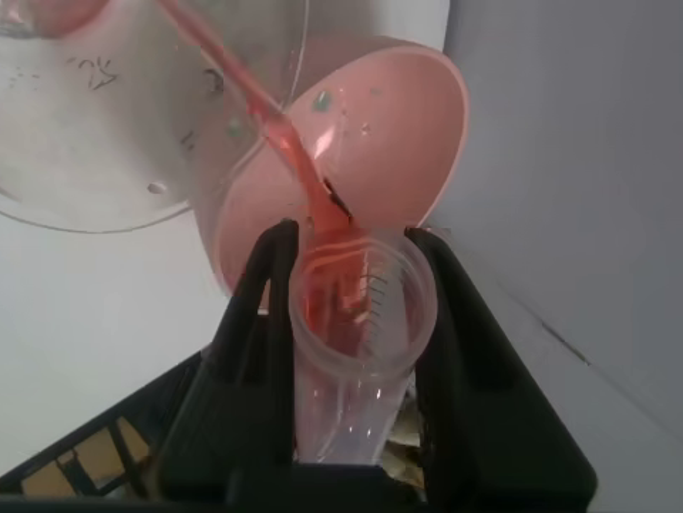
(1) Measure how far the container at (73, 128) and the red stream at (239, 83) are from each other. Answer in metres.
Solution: approximately 0.08 m
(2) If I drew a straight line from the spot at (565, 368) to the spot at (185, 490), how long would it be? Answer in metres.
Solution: approximately 0.39 m
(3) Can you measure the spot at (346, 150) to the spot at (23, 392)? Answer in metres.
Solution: approximately 0.25 m
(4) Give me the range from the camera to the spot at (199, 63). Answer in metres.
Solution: approximately 0.21 m
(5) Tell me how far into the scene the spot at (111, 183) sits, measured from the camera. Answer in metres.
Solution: approximately 0.22 m
